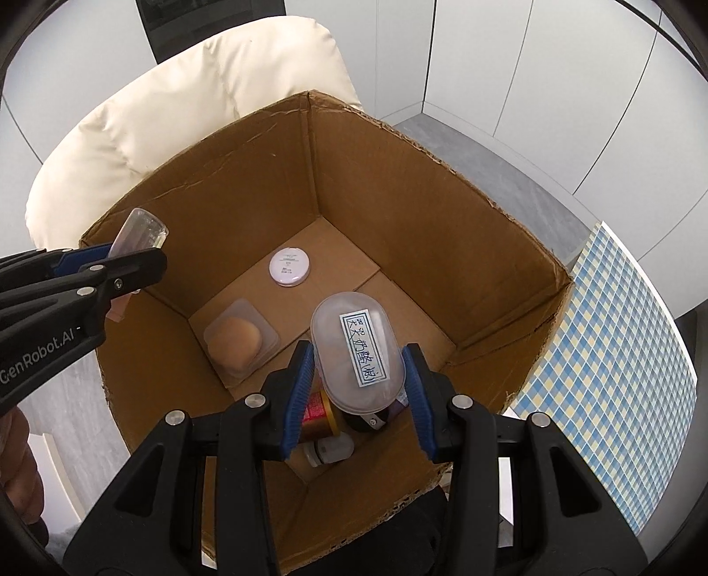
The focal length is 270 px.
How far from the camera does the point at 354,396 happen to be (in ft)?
0.328

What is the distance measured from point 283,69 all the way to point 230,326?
34.0 centimetres

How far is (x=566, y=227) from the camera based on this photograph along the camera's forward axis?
3.022ft

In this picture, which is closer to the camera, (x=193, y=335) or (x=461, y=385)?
(x=461, y=385)

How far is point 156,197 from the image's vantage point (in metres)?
0.196

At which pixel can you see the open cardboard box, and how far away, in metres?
[443, 186], 0.193 metres

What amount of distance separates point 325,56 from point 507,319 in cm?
39.5

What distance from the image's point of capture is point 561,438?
52 mm

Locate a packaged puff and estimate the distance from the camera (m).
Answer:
[239, 340], 0.287 m

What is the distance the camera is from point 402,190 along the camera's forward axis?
23.2 centimetres

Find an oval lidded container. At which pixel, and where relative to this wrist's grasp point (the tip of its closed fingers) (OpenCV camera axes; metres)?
[356, 355], offset (-0.001, -0.006, -0.021)

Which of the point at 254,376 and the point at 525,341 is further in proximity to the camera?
the point at 254,376

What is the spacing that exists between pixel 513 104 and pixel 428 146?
462 mm

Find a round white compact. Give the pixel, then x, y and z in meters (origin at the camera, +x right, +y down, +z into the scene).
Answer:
(290,267), at (-0.088, -0.018, 0.362)

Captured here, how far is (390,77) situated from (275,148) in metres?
1.021

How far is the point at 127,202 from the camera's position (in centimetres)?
17.3

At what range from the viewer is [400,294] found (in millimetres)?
363

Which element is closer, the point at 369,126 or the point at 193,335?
the point at 369,126

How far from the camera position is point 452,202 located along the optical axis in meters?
0.195

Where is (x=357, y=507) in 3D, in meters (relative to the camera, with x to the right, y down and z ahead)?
(0.001, 0.132, 0.118)

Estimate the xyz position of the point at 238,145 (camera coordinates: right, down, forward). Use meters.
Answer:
(-0.115, -0.133, 0.228)
